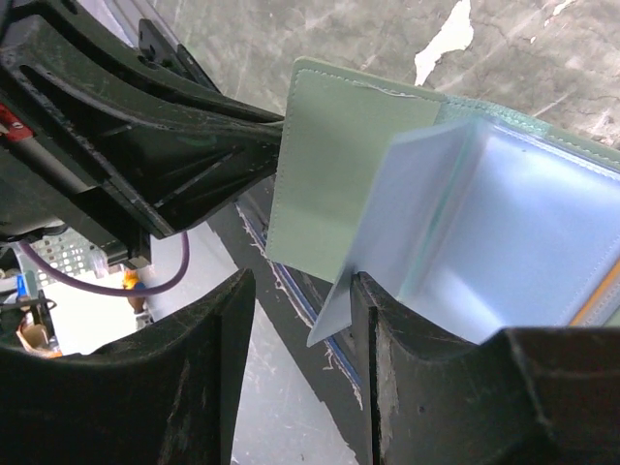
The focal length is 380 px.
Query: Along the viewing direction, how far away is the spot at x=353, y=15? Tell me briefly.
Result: 0.192 m, roughly.
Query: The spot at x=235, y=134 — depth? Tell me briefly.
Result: It's roughly 0.169 m from the lens.
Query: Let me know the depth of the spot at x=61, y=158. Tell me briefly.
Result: Its depth is about 0.130 m.
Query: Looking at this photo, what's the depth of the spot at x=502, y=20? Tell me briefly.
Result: About 0.139 m from the camera.
